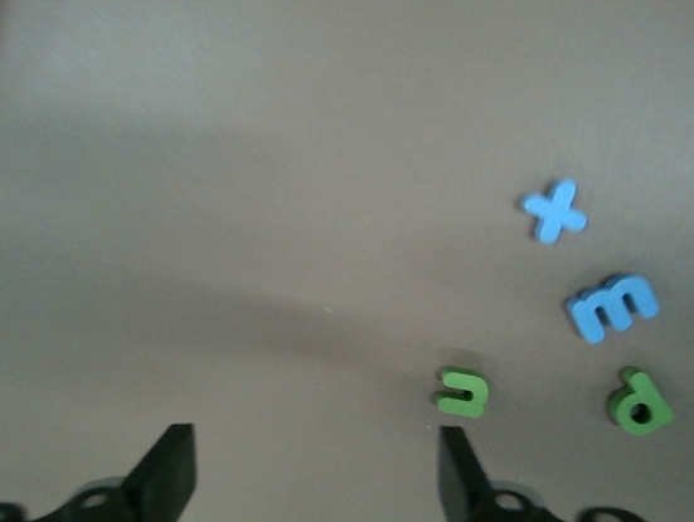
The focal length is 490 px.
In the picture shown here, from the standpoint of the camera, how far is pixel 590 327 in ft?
0.777

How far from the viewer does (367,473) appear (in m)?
0.273

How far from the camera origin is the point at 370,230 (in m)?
0.246

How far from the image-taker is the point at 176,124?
24.4 centimetres

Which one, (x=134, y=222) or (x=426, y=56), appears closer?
(x=426, y=56)

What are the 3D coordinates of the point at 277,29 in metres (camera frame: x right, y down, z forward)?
(-0.032, -0.108, 0.231)

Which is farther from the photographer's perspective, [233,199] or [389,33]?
[233,199]

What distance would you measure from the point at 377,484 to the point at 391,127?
0.195m

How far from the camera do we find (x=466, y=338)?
0.252 metres

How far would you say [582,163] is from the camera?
23.0 centimetres

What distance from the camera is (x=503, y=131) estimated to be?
0.757 feet

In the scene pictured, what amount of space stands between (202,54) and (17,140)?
0.359 feet

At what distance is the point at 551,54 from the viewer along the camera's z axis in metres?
0.222

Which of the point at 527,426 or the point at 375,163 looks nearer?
the point at 375,163

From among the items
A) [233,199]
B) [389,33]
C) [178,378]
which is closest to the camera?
[389,33]

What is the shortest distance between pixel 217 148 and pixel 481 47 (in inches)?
5.28

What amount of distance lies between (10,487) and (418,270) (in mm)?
285

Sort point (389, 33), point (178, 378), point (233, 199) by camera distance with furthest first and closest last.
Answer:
point (178, 378) > point (233, 199) > point (389, 33)

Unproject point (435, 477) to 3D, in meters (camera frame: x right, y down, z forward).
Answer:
(0.050, 0.121, 0.270)

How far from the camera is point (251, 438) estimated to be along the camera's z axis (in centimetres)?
27.5

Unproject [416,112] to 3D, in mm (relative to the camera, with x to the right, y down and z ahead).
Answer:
(33, -70, 233)

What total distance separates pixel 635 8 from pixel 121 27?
0.236 m

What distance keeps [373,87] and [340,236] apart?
73 mm
